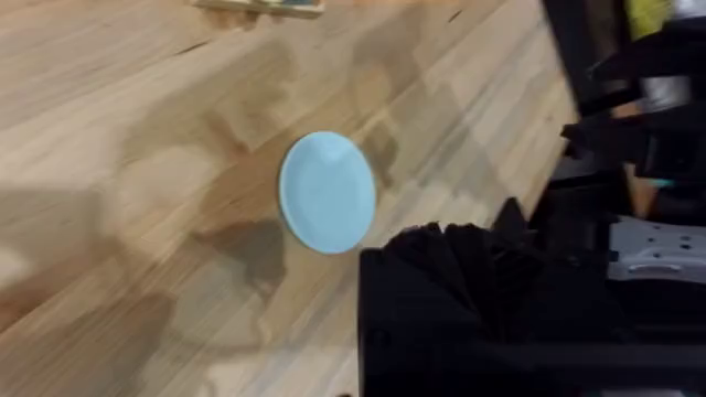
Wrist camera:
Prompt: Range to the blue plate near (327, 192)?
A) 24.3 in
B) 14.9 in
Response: B

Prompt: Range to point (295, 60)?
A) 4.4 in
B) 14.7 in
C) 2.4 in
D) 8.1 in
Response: B

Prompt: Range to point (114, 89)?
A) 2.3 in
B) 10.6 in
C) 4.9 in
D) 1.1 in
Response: B

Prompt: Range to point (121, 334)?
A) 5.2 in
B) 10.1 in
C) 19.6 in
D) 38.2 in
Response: B

